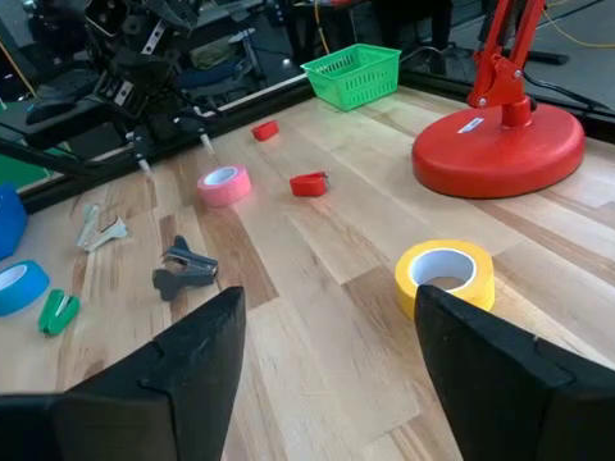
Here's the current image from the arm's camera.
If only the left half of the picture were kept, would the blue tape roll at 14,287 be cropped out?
no

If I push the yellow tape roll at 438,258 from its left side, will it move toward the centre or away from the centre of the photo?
away from the centre

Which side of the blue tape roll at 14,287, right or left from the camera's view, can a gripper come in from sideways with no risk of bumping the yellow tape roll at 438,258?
left

